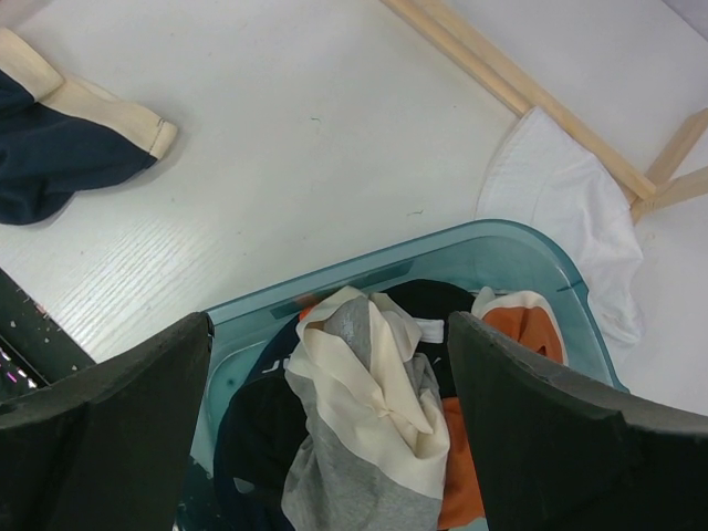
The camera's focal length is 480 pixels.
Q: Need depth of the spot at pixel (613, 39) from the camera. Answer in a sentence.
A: It's roughly 0.543m from the lens.
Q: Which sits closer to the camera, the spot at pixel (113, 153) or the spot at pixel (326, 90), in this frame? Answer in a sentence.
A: The spot at pixel (113, 153) is the nearer one.
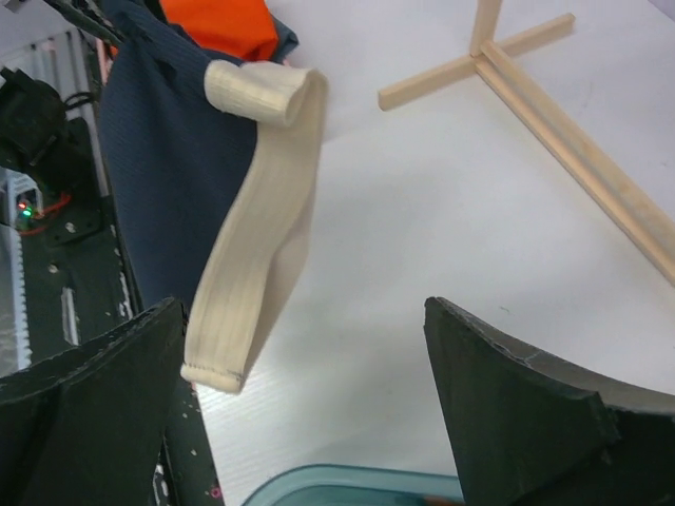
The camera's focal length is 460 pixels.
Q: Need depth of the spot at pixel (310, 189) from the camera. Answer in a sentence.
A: It's roughly 0.238m from the lens.
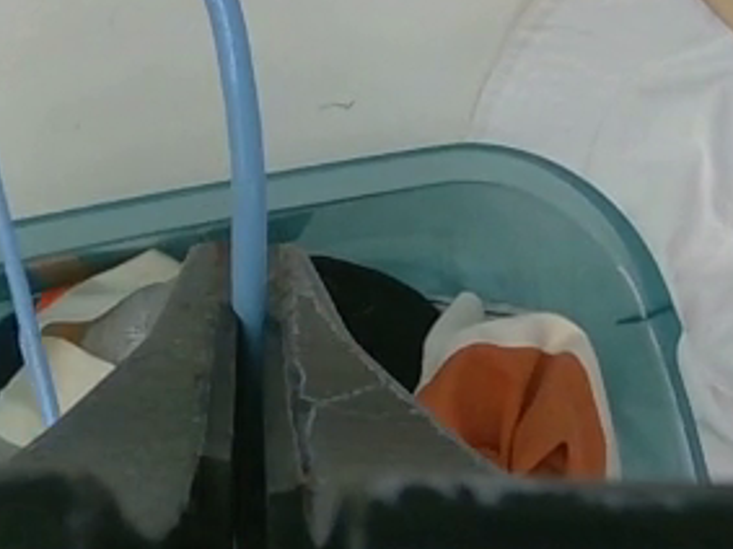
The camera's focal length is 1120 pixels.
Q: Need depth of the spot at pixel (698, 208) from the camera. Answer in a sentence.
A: It's roughly 0.500m from the lens.
